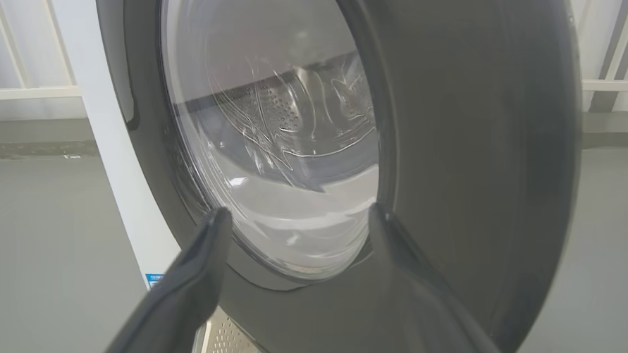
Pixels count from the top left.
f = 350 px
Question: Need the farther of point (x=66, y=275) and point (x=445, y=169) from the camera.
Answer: point (x=66, y=275)

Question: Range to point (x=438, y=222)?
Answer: 140mm

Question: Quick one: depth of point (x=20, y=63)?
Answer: 1154mm

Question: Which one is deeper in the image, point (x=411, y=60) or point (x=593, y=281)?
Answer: point (x=593, y=281)

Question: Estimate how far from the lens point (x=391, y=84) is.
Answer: 132mm

